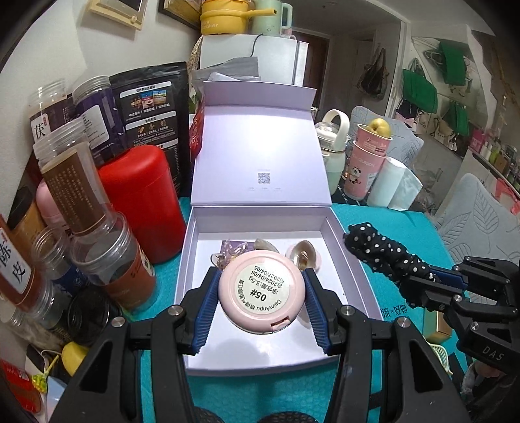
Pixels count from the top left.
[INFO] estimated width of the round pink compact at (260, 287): 2 in
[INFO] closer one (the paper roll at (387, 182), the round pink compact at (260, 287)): the round pink compact
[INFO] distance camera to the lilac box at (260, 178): 12 in
